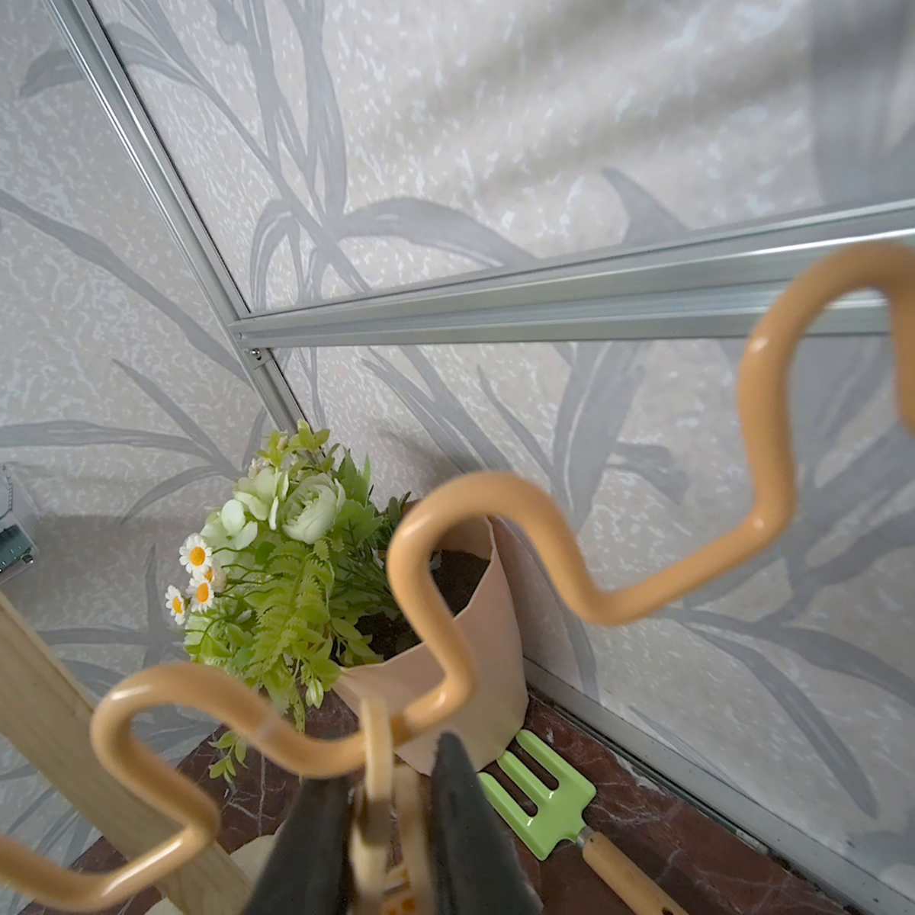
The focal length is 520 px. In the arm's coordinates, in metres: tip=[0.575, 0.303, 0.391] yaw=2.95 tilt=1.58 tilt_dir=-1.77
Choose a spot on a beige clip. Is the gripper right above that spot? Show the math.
Beige clip: pixel (376, 784)
Spot straight below the gripper: (388, 754)
Error right in the image ≈ 0.004 m
Error up in the image ≈ -0.016 m
Image right, in the arm's axes = (cos(yaw), sin(yaw)) = (cos(2.95), sin(2.95)) = (-0.982, 0.190)
Image up, in the arm's axes = (-sin(yaw), cos(yaw)) = (-0.190, -0.982)
Move = error right × image right + error up × image up = 0.004 × (-0.982, 0.190) + (-0.016) × (-0.190, -0.982) = (-0.001, 0.016) m
Target = tip + move = (0.575, 0.303) + (-0.001, 0.016) = (0.574, 0.319) m
Distance to move = √((-0.001)² + 0.016²) = 0.016 m
Lined up (within 0.02 m)? 0.016 < 0.02, so yes
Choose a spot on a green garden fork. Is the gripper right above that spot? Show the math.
Green garden fork: pixel (538, 796)
Spot straight below the gripper: (388, 754)
Error right in the image ≈ -0.022 m, ignoring height (the point only appears right of the landing spot because of the viewpoint)
Error up in the image ≈ 0.213 m, ignoring height (the point only appears below the landing spot because of the viewpoint)
Image right, in the arm's axes = (cos(yaw), sin(yaw)) = (cos(2.95), sin(2.95)) = (-0.982, 0.190)
Image up, in the arm's axes = (-sin(yaw), cos(yaw)) = (-0.190, -0.982)
Move = error right × image right + error up × image up = -0.022 × (-0.982, 0.190) + 0.213 × (-0.190, -0.982) = (-0.019, -0.213) m
Target = tip + move = (0.575, 0.303) + (-0.019, -0.213) = (0.556, 0.090) m
Distance to move = √((-0.019)² + (-0.213)²) = 0.214 m
Lined up (within 0.02 m)? 0.214 ≥ 0.02, so no
